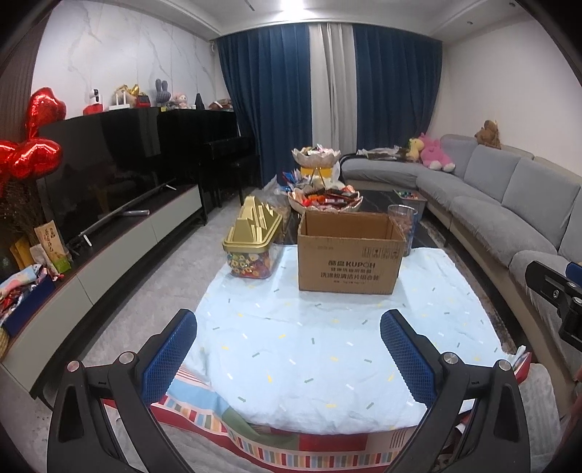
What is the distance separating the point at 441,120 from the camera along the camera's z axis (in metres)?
2.16

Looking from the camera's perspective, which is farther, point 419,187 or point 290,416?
point 419,187

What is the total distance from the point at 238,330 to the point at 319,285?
0.694ft

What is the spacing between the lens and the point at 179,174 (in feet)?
5.81

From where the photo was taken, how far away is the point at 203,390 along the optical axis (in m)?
0.29

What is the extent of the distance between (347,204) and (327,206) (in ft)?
0.25

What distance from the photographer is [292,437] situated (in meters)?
0.27

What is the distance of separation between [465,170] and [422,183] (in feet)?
2.20

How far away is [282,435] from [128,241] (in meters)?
1.25

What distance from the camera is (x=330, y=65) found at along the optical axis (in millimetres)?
2080

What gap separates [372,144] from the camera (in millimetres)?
2525

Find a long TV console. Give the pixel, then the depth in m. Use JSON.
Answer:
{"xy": [109, 233], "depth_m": 1.032}

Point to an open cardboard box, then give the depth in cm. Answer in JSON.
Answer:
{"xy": [349, 253], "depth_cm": 45.8}

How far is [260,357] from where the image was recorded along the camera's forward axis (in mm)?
377

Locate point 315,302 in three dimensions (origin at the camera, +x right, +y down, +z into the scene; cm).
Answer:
(6.2, 12.6, 49.9)

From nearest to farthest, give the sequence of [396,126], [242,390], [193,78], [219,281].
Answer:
[242,390] < [219,281] < [193,78] < [396,126]

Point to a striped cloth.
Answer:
(291,448)

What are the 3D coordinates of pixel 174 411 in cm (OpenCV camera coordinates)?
(-16.9, 24.2, 23.2)

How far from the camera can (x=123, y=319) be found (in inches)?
37.28

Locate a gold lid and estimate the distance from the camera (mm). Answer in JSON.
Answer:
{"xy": [253, 238], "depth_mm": 543}

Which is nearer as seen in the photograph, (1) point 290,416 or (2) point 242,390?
(1) point 290,416

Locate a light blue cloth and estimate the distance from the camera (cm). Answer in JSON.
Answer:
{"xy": [327, 346], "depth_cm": 39.2}
